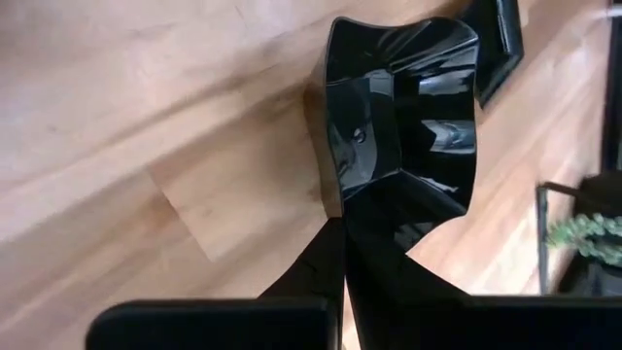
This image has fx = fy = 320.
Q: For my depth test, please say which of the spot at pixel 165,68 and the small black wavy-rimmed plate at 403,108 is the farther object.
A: Depth comparison of the spot at pixel 165,68 and the small black wavy-rimmed plate at 403,108: the farther is the small black wavy-rimmed plate at 403,108.
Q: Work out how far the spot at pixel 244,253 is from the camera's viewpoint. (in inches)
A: The estimated depth of the spot at pixel 244,253 from the camera is 5.0 inches.
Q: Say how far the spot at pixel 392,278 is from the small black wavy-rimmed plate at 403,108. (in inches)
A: Going straight from the spot at pixel 392,278 to the small black wavy-rimmed plate at 403,108 covers 3.5 inches.
